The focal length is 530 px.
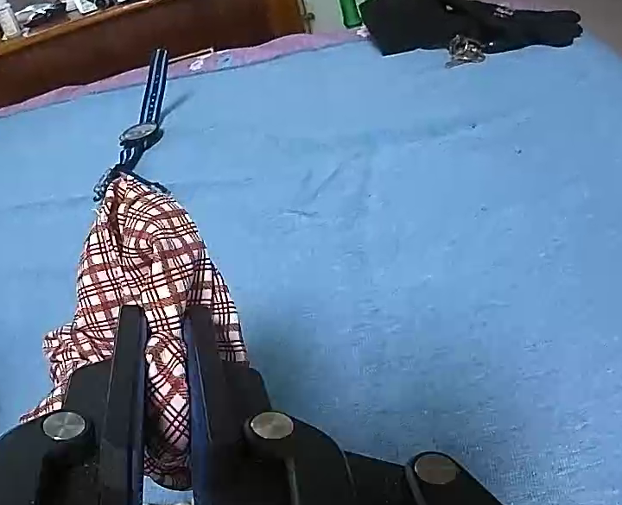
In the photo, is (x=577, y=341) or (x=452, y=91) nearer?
(x=577, y=341)

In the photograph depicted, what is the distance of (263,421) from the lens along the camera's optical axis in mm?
82

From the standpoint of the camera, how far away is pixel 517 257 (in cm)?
28.9

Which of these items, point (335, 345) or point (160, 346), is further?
point (335, 345)

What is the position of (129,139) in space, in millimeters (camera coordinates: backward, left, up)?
(-483, 174, 109)

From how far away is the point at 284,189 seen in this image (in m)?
0.387

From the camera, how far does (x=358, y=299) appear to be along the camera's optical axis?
28.8 cm

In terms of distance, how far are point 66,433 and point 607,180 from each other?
1.160ft

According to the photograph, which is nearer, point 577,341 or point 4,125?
point 577,341

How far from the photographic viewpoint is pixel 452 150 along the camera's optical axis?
0.388 m

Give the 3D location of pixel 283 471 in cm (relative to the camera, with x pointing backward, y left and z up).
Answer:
(-7.5, 0.2, -3.3)

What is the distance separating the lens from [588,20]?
8.323 ft

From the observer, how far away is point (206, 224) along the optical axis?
366mm

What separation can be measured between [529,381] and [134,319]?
18.8cm

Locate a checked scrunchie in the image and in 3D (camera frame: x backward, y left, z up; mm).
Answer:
(153, 270), at (-119, 36, -4)

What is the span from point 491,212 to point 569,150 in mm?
96

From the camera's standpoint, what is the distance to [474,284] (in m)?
0.281

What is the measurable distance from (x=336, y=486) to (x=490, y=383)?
0.181 meters
